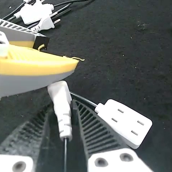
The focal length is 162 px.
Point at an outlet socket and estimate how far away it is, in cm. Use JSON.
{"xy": [124, 122], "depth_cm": 16.2}
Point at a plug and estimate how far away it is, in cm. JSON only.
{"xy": [59, 95], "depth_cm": 12.0}
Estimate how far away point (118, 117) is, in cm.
16.6
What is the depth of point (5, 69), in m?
0.078
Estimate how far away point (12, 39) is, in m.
0.130
